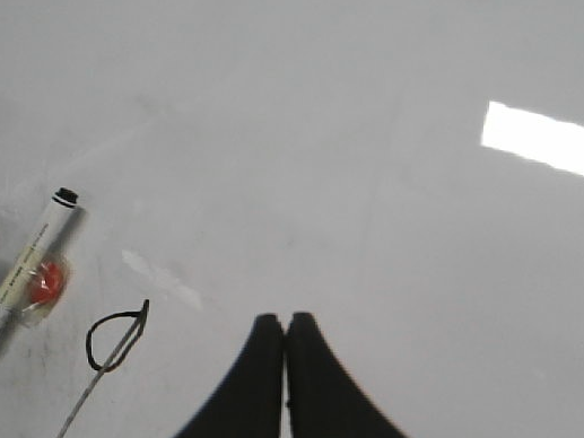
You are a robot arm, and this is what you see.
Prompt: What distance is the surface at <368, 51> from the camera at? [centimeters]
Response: 35.1 centimeters or so.

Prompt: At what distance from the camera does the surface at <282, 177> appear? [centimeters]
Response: About 34.9 centimeters.

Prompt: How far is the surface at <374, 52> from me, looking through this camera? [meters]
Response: Looks like 0.349 meters.

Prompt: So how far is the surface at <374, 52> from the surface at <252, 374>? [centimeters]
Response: I'd say 29.8 centimeters.

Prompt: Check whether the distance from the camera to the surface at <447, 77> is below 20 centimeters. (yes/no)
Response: No

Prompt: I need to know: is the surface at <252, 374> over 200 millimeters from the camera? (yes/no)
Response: No

